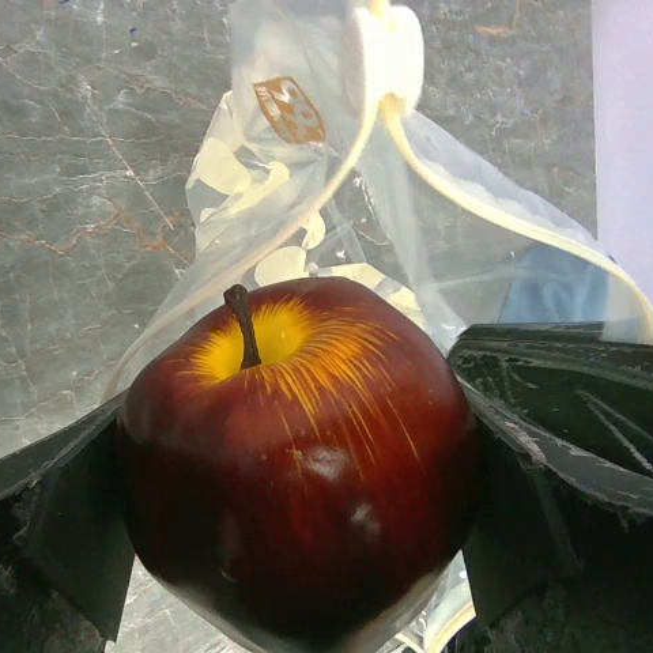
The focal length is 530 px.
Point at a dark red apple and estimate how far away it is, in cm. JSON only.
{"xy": [299, 465], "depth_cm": 8.0}
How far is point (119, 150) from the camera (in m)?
0.27
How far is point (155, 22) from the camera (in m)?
0.29
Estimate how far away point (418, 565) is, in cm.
8.6
